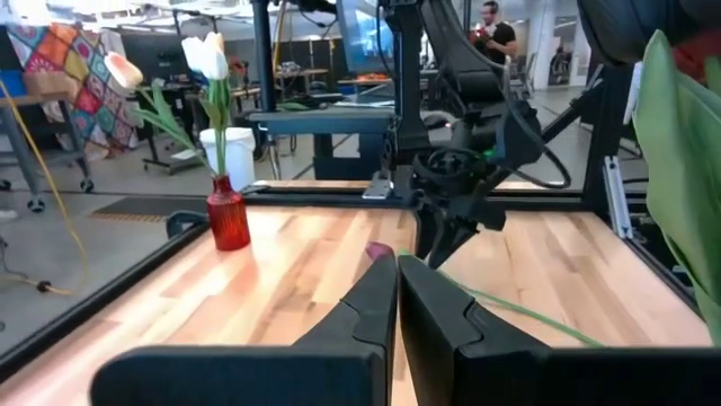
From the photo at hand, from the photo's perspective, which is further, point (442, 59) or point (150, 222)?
point (150, 222)

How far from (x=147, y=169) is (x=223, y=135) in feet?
15.307

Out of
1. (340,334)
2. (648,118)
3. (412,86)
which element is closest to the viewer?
(340,334)

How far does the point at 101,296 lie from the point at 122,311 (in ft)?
0.131

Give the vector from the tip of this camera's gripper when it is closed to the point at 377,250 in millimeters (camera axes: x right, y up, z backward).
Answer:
(11, -47, -433)

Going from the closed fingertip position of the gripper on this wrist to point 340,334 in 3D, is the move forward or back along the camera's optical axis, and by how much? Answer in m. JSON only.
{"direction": "back", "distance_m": 0.048}

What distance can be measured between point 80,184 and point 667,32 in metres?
5.082

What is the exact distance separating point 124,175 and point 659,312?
508.7 centimetres

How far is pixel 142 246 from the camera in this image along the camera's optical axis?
257.8 centimetres

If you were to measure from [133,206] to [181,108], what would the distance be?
1881 millimetres

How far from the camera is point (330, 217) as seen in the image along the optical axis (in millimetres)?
726

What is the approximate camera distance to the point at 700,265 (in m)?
0.127

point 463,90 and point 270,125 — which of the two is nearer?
point 463,90

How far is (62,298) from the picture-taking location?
2.028m

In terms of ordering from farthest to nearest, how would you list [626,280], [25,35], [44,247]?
[25,35] → [44,247] → [626,280]

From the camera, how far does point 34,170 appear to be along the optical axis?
352.7cm

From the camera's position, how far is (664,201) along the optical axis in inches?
5.01

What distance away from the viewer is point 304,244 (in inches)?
24.69

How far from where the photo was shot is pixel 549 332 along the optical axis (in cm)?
39.8

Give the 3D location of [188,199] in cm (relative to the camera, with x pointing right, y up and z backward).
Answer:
(-166.1, 7.1, -344.1)

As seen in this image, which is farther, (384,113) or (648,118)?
(384,113)

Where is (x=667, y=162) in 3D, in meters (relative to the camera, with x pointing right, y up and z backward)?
(0.099, 0.014, -0.118)

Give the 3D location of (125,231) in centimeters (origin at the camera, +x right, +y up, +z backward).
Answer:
(-186.4, -19.7, -282.7)

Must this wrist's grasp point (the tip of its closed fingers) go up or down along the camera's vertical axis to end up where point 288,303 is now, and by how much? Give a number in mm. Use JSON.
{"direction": "down", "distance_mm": 107}

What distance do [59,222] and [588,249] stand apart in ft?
12.732

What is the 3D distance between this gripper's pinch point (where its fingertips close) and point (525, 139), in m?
0.361

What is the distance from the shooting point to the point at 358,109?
110.8cm
